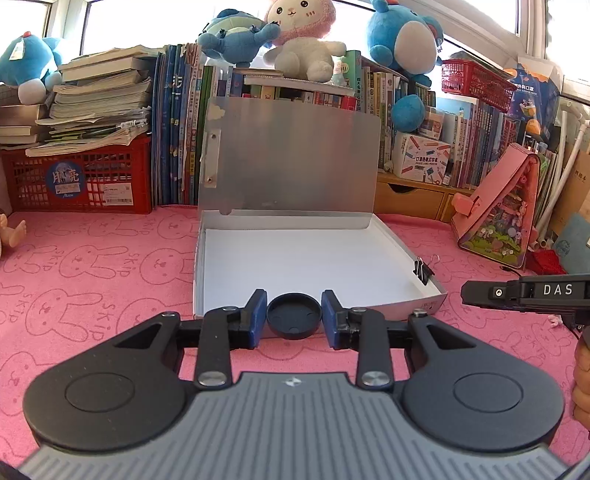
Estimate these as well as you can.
**Question:** distance from camera to the black binder clip at pixel (423, 271)? In centimeters, please.
**Answer:** 35.3

**Question:** Tell me how far into the scene the red crate at pixel (77, 181) sits, measured from the camera. In centimeters, please.
**Answer:** 39.1

**Question:** Can you tell me whether the point at (140, 278) or the small black round lid at pixel (294, 318) is closer to the camera?
**Answer:** small black round lid at pixel (294, 318)

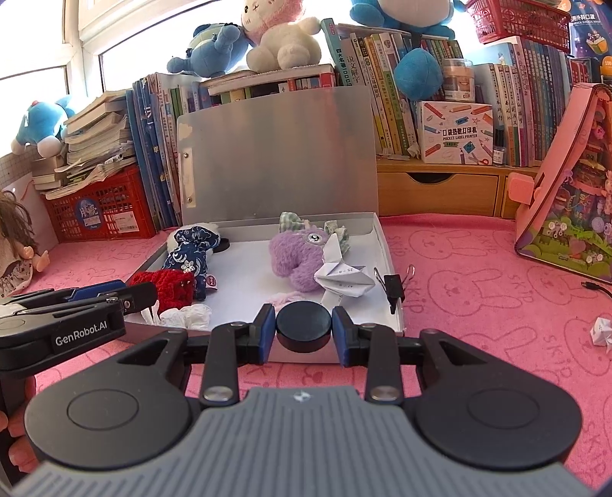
**Question:** distance from camera to the pink bunny-print tabletop at pixel (478, 291)? In centimeters, please.
**Answer:** 26.3

**Question:** Tell me how far into the scene the point at (233, 63) sits, measured from the camera. In centimeters, please.
**Answer:** 44.4

**Question:** Can you tell me whether the black binder clip at pixel (394, 287) or the point at (317, 70) is closer to the camera?
**Answer:** black binder clip at pixel (394, 287)

